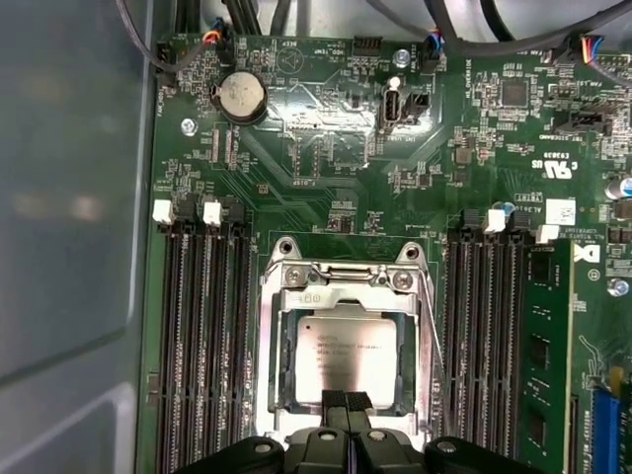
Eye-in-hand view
Input: Let me know the depth of point <192, 209>.
Output: 15.7cm
Input: Estimate how far point <92, 268> lies from point <108, 438> in the physical scene.
Output: 7.5cm
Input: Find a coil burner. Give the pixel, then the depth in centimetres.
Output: not in frame
Input: Tell me the distance from the viewpoint to the green motherboard at <327, 149>.
Output: 17.6cm
